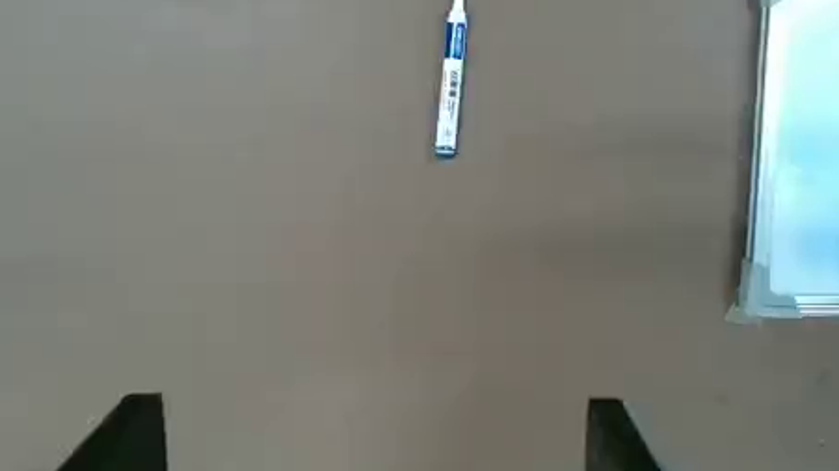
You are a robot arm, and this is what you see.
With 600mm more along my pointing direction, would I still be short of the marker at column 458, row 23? No
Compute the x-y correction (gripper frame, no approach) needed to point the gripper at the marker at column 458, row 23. Adjust 33mm right and 115mm up.
